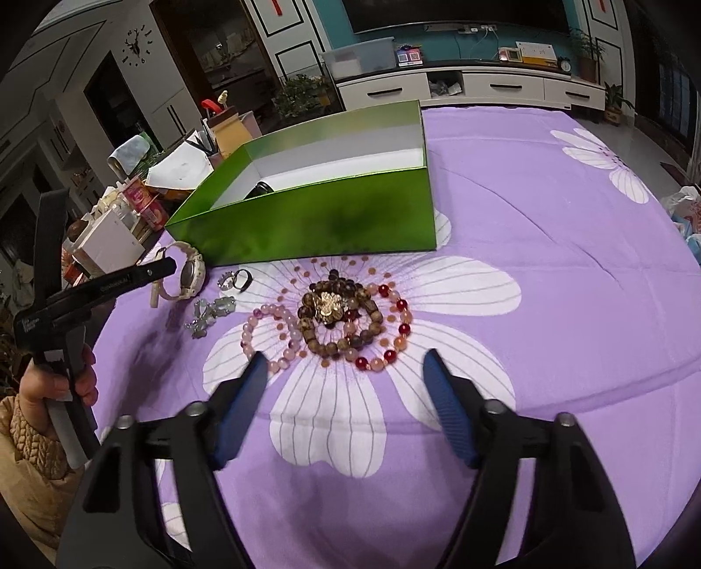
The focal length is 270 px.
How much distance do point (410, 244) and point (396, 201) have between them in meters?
0.043

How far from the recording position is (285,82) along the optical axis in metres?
1.695

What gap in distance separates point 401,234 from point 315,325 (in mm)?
95

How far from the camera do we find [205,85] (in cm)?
187.9

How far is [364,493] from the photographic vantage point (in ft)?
0.371

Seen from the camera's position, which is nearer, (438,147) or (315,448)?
(315,448)

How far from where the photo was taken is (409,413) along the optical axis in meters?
0.137

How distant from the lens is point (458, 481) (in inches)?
4.06

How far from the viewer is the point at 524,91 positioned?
1144 mm

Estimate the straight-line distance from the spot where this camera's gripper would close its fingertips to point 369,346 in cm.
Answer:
4.6

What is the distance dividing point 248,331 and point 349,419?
0.365 feet

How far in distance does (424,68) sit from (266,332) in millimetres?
1846

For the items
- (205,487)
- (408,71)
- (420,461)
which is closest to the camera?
(205,487)

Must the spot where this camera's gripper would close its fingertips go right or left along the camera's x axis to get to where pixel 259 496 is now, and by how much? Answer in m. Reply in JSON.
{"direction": "left", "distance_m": 0.055}

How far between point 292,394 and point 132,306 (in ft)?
1.051

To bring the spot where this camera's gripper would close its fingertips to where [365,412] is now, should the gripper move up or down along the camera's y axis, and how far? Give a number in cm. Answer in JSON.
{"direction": "down", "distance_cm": 3.8}

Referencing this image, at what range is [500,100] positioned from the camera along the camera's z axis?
1264 millimetres

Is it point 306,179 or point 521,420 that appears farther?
point 306,179

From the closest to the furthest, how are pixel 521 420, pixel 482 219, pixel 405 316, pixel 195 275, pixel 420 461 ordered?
pixel 521 420 < pixel 420 461 < pixel 405 316 < pixel 482 219 < pixel 195 275

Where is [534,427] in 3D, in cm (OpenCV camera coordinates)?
(5.9, 4.5, 6.0)

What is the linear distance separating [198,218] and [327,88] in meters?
1.962

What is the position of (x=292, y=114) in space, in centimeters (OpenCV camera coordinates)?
(-40.4, -127.6, 169.7)

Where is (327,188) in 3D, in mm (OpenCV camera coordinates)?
(-14, -67, 180)

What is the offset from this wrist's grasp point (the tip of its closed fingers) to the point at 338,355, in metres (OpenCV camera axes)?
(-0.007, 0.011, 0.046)

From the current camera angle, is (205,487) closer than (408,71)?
Yes

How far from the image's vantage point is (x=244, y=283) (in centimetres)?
25.5

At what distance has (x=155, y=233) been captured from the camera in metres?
0.463
